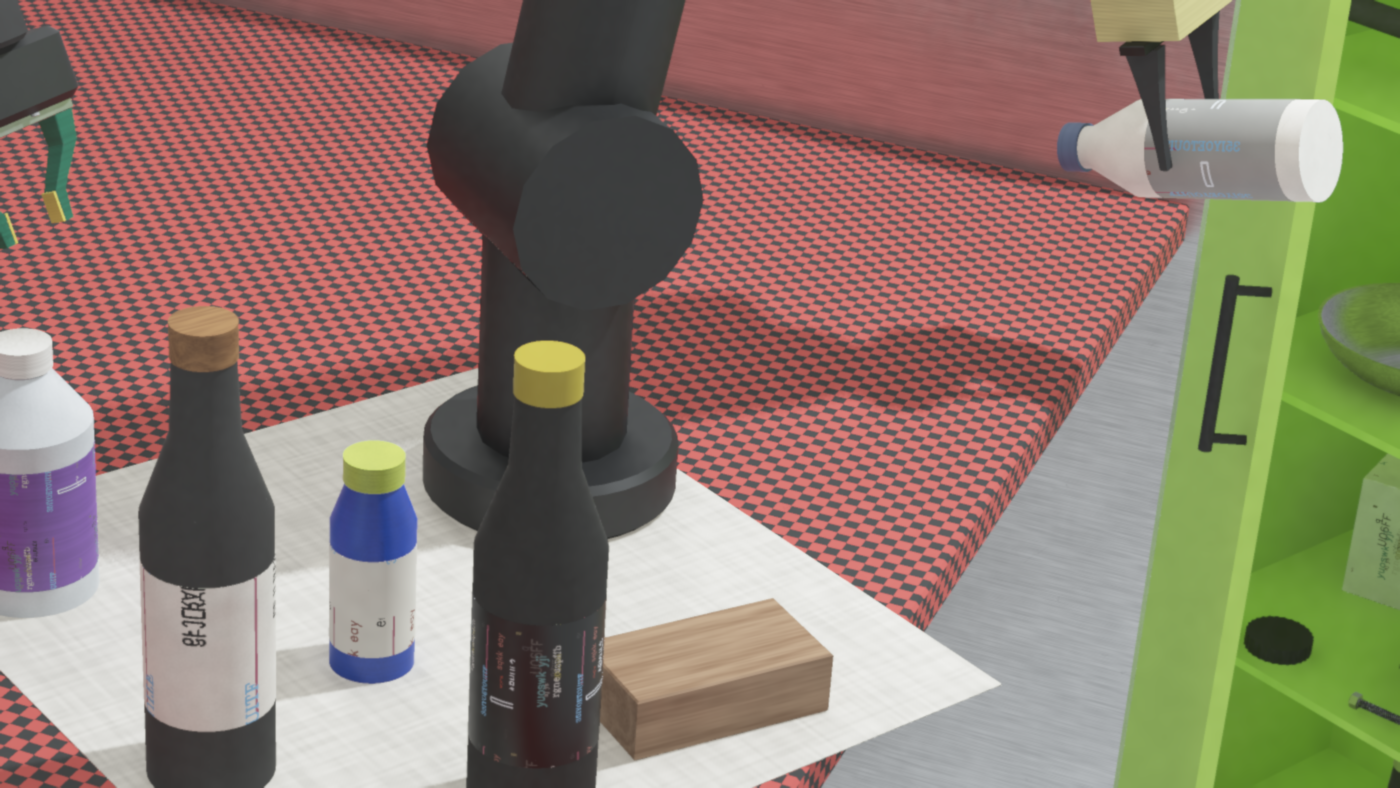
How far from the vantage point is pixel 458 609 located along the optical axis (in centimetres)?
146.1

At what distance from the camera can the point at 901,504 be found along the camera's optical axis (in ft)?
5.222

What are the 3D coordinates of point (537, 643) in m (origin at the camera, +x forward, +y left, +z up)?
(1.239, 0.071, -0.109)

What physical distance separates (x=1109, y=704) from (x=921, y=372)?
0.555 metres

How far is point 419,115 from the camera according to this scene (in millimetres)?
2068

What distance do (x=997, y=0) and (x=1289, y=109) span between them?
0.405 metres

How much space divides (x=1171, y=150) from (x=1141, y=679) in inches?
37.76

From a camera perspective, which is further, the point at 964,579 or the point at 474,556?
the point at 964,579

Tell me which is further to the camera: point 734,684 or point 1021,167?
point 1021,167

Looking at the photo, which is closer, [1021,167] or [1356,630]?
[1021,167]

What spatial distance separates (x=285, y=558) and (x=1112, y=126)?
56.6cm

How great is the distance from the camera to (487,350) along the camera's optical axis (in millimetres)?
1524

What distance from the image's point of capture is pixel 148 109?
204.6cm

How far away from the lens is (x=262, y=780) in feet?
4.292

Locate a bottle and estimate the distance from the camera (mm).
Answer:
(539, 593), 1227 mm

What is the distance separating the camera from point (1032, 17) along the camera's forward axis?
1997 mm

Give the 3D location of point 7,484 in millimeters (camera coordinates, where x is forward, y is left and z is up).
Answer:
(1393, 340, -44)

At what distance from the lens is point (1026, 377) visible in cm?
174.6
